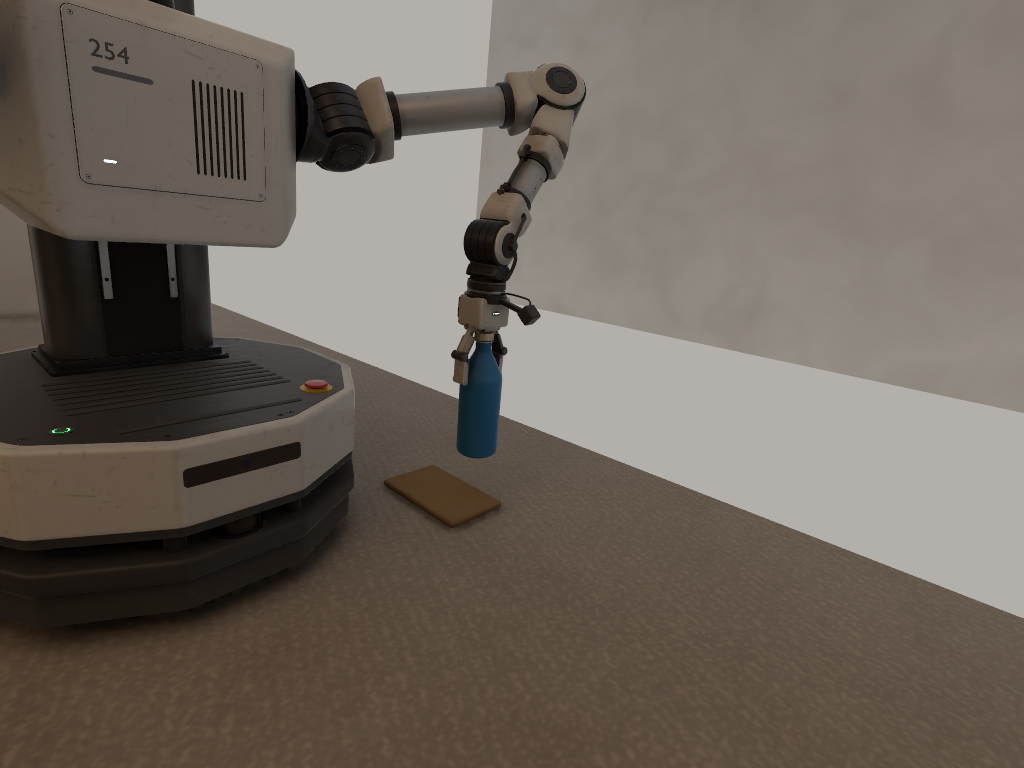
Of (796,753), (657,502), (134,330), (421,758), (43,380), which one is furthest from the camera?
(657,502)

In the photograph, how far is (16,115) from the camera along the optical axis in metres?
0.537

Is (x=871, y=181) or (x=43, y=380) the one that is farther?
(x=871, y=181)

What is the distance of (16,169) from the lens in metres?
0.551

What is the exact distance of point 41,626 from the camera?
60.3 cm

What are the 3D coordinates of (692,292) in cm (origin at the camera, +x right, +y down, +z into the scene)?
(100.9, -51.1, 298.8)

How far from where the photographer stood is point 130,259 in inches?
31.11

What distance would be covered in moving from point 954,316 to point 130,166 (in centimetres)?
285.6

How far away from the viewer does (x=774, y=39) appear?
100.33 inches

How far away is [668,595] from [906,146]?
8.086ft

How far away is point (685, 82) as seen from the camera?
2.841 metres

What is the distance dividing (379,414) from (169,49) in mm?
961

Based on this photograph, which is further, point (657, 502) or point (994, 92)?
point (994, 92)

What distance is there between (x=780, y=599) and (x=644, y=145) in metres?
2.793

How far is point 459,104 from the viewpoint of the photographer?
34.20 inches

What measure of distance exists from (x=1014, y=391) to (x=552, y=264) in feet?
7.891

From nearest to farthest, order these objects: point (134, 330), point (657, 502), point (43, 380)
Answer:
point (43, 380), point (134, 330), point (657, 502)

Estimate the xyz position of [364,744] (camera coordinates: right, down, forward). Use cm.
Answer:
(-15.0, 36.7, 54.5)

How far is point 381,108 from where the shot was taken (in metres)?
0.820

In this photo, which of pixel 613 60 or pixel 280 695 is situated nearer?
pixel 280 695

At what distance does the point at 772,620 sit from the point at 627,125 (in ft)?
9.694

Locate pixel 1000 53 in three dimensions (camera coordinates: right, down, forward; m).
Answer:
(1.891, -1.279, 2.069)

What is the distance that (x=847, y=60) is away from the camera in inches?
93.69
